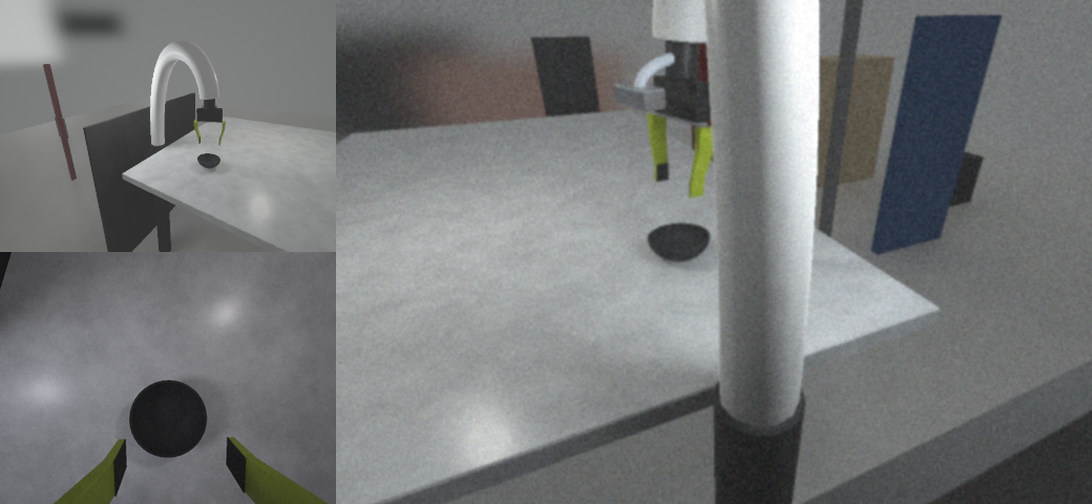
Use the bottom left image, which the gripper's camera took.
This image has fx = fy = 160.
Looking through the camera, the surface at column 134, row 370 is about ten inches away.
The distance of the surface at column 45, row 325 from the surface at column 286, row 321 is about fifteen inches.
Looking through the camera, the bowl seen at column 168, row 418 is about nine inches away.
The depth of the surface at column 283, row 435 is ten inches.
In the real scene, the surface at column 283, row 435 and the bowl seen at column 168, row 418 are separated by seven inches, point to point.
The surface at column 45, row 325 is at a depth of nine inches.
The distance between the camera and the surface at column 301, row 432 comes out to ten inches.
